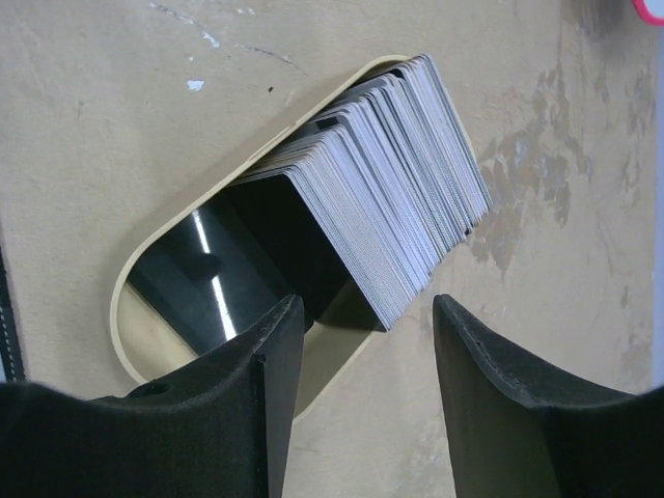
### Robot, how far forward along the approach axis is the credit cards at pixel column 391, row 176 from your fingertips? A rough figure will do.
Estimated 0.07 meters.

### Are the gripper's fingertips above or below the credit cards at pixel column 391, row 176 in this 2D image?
The gripper's fingertips appear below the credit cards at pixel column 391, row 176 in the 2D image.

